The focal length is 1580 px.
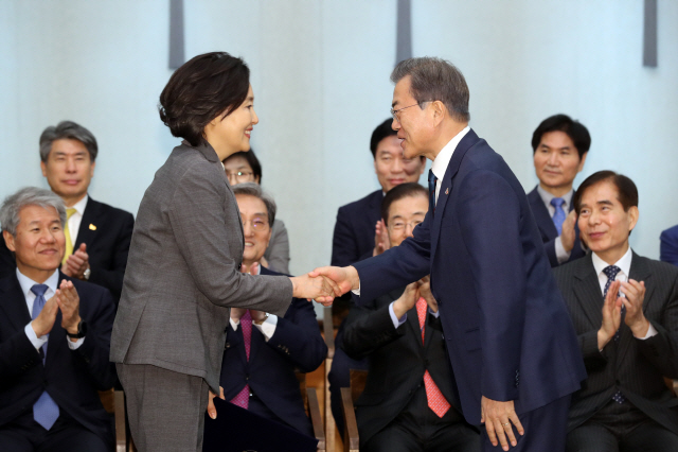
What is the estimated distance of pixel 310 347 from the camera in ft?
20.4

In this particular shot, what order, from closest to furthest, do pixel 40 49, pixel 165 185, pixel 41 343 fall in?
pixel 165 185 < pixel 41 343 < pixel 40 49

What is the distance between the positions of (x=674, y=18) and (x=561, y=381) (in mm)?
6133

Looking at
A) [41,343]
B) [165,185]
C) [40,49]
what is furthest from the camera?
[40,49]

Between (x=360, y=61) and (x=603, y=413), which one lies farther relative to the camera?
(x=360, y=61)

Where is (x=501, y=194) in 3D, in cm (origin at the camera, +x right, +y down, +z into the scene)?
(44, -8, 424)

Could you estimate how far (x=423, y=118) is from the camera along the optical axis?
4758mm

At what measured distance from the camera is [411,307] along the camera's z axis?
238 inches

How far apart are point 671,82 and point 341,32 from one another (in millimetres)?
2132

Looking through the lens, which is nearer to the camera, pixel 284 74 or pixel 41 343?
pixel 41 343

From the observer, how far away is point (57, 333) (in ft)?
20.3

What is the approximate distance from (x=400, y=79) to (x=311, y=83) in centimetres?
499

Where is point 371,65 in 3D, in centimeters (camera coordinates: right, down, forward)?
(20, -101, 995)

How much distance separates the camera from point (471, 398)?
4508mm

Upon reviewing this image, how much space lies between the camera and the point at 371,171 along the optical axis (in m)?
10.1

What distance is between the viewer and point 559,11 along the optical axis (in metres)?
10.0

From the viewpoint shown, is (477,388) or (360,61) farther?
(360,61)

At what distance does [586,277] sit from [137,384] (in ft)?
9.25

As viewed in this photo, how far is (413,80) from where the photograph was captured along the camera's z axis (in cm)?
484

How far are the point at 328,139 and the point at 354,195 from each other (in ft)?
1.32

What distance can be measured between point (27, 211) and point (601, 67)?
468 centimetres

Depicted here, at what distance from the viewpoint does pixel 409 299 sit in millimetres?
6027

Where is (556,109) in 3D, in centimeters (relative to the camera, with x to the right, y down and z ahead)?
(139, -74, 1008)
